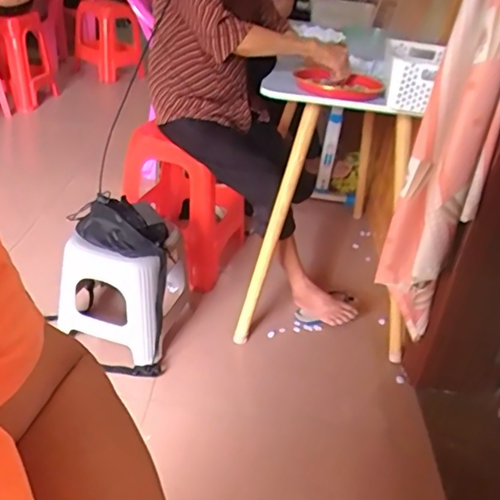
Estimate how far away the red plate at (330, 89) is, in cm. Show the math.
Edge pixels: (293, 75), (384, 91)
True size ≈ 22.5 cm
Size in pixels = √((384 - 293)² + (91 - 75)²) = 92 px
Focal length ≈ 530 px
Distance from the camera = focal length · true size / size in pixels = 530 · 22.5 / 92 = 129.6 cm
